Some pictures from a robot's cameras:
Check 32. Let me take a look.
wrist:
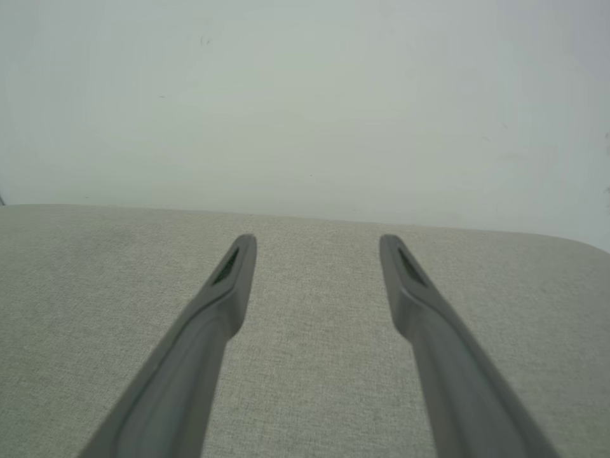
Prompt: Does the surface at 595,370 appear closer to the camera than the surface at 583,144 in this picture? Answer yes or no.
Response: yes

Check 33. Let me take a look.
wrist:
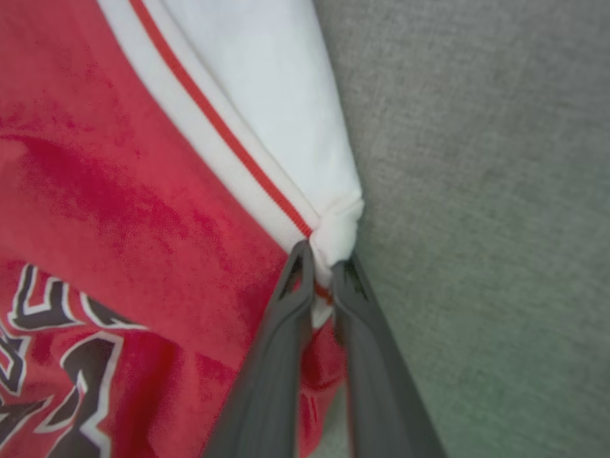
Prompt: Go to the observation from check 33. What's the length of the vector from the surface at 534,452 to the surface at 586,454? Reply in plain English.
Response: The segment joining the surface at 534,452 and the surface at 586,454 has a length of 1.4cm.

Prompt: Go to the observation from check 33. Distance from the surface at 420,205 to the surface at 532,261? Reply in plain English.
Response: The straight-line distance between the surface at 532,261 and the surface at 420,205 is 3.4cm.

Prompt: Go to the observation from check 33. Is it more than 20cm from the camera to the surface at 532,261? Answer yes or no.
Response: no

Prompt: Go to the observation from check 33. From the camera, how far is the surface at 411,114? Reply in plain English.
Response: Looking through the camera, the surface at 411,114 is about 9.3cm away.

